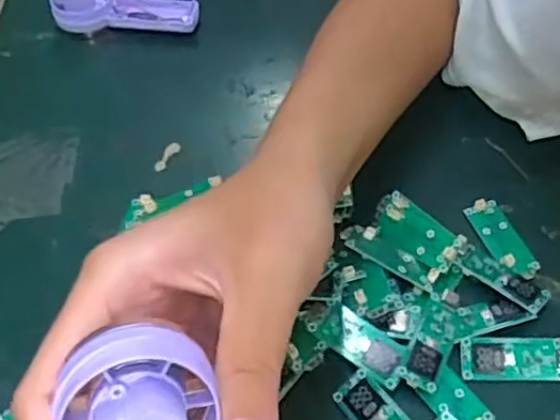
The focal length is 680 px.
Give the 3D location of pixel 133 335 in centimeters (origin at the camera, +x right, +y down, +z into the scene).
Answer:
(-3.6, 3.1, 17.5)

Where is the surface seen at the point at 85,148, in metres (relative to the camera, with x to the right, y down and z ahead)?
(-0.110, -0.036, 0.404)

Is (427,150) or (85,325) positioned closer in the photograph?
(85,325)

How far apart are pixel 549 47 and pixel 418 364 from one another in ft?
0.55

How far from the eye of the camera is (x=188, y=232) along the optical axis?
21.0 centimetres

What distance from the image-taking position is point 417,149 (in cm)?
39.5

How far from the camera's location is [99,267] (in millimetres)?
201

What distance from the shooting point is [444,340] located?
0.31 m

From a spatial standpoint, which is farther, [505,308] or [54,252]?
[54,252]

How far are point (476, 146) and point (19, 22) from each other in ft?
1.01

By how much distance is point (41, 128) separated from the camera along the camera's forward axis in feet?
1.36

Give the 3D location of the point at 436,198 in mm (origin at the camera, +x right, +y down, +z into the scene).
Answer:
(88, -7, 375)

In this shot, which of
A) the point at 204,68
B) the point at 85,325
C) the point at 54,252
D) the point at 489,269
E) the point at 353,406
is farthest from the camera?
the point at 204,68

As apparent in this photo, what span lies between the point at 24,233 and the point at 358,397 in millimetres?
196

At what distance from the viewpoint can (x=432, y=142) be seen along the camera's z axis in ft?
1.30

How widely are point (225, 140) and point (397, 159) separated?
0.10 metres

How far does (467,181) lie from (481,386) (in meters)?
0.12

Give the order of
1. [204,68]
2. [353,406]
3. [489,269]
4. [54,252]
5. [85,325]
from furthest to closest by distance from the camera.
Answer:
[204,68] → [54,252] → [489,269] → [353,406] → [85,325]

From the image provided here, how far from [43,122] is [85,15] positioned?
79 mm

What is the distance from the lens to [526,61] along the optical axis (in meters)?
0.34

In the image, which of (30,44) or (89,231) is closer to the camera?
(89,231)

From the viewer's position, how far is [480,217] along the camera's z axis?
0.36m

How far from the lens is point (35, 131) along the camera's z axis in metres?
0.41
